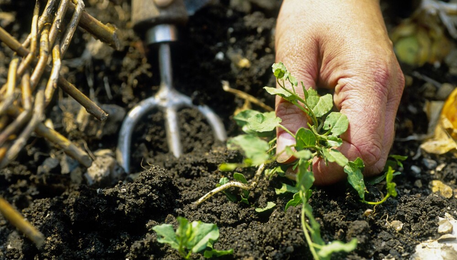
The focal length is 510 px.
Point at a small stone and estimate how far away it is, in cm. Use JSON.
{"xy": [104, 169], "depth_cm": 36.4}
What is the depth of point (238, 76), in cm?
44.2
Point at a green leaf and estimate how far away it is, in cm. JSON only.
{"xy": [356, 176], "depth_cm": 29.8}
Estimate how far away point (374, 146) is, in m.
0.317
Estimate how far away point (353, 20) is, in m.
0.351
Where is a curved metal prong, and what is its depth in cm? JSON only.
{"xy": [130, 130], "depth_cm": 40.8}
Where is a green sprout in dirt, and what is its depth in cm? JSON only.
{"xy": [190, 237], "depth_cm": 27.3}
